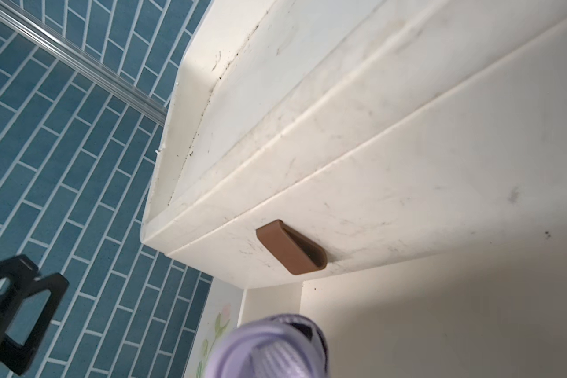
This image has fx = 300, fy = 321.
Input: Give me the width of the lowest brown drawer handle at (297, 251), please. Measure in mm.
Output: 19 mm
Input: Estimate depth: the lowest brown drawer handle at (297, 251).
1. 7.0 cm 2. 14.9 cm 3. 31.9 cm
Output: 2. 14.9 cm
